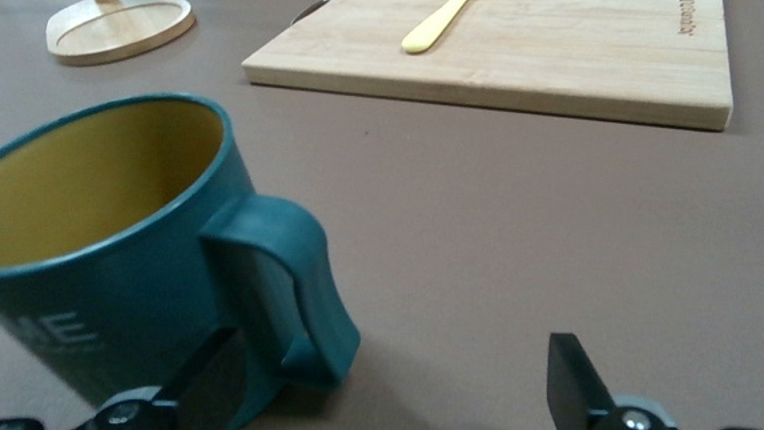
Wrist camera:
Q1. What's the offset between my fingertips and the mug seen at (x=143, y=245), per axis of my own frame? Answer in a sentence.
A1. 2.3 inches left, 1.8 inches up and 1.4 inches back to get there.

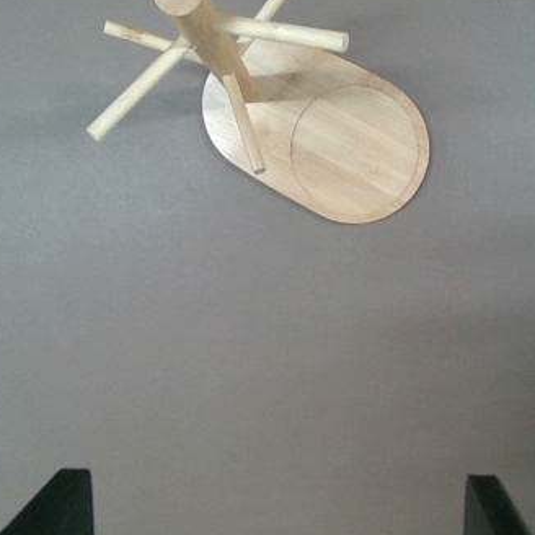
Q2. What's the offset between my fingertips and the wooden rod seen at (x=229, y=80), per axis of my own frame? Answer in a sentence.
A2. 2.2 inches left, 6.8 inches up and 12.0 inches forward to get there.

